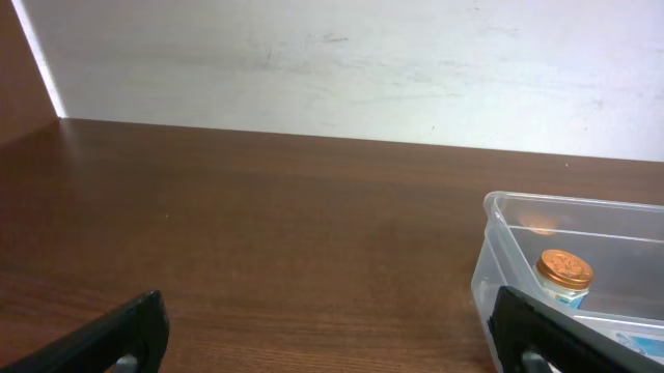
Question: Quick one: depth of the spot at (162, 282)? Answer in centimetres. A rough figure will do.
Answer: 32 cm or so.

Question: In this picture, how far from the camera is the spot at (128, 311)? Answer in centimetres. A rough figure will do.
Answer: Roughly 8 cm from the viewpoint.

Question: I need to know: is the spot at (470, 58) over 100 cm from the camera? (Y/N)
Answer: N

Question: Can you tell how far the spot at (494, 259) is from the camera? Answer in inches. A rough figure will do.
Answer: It's 11 in away.

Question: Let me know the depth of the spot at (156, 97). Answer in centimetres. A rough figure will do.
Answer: About 61 cm from the camera.

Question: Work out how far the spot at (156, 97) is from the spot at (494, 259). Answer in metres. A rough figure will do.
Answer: It's about 0.61 m.

